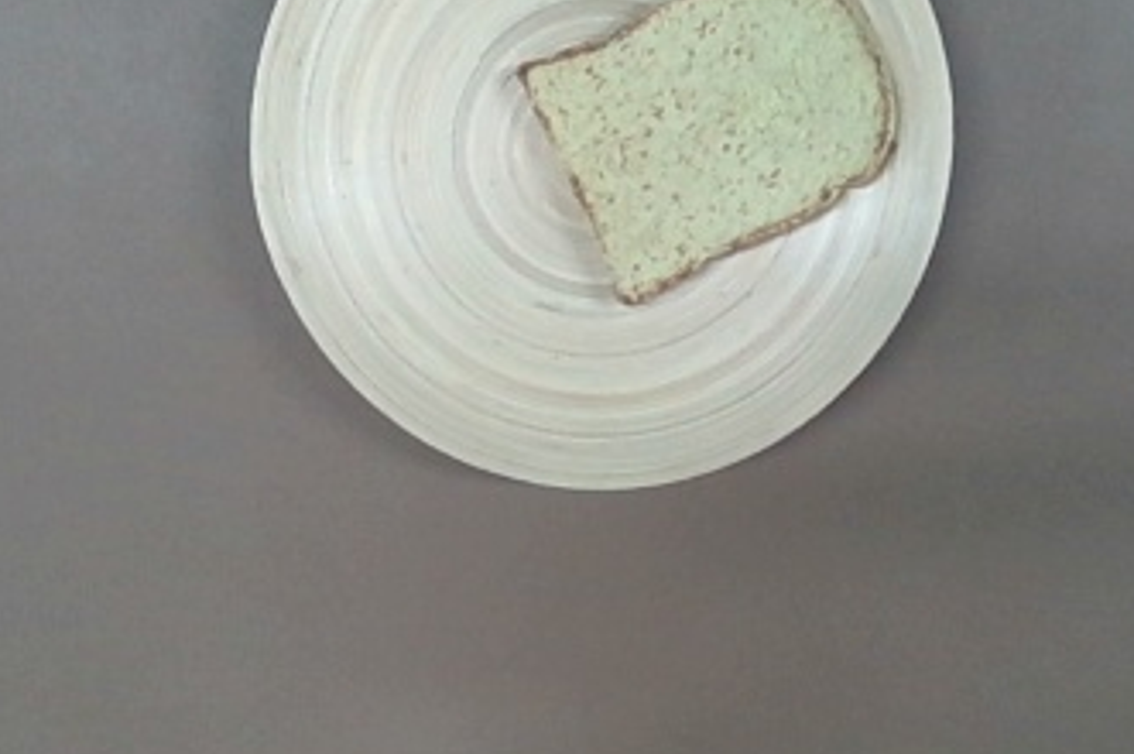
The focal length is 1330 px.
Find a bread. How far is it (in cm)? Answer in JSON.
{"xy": [717, 121], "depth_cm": 57.5}
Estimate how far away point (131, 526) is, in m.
0.653
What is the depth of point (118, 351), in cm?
63.8
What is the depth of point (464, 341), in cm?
61.2
